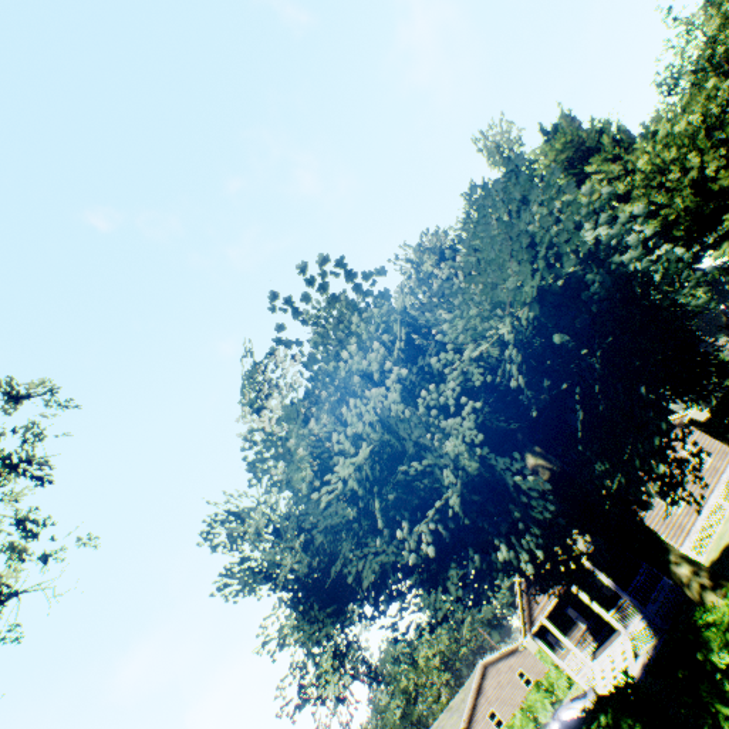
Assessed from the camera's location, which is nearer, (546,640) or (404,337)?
(404,337)

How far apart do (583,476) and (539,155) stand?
3770 cm

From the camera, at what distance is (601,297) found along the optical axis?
6.90 metres

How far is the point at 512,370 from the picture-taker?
846 cm

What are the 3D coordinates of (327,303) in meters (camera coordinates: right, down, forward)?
(-0.90, -1.55, 11.28)

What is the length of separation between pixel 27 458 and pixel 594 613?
35.7m

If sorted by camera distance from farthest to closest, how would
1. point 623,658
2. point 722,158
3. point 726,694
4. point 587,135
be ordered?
point 587,135 > point 722,158 > point 623,658 > point 726,694

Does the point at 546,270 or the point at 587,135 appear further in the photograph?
the point at 587,135

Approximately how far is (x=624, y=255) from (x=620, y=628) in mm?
25360

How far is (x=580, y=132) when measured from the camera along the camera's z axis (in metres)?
35.9

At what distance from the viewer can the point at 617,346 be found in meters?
9.50

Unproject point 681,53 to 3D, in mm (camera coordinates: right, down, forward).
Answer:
(22404, -21993, 30683)

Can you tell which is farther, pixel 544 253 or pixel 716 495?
pixel 716 495

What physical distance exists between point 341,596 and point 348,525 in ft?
7.75

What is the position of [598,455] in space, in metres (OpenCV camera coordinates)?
(4.66, 1.78, 9.07)

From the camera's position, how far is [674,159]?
32.0 meters

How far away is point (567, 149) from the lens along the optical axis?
3646 centimetres

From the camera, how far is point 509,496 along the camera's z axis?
26.4ft

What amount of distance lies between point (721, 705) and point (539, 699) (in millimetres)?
36201

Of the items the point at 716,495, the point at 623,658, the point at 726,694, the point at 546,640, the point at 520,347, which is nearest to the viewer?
the point at 520,347

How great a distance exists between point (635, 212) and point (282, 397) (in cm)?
823

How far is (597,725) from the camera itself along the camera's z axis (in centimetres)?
1192

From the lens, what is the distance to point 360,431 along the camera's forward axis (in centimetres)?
810
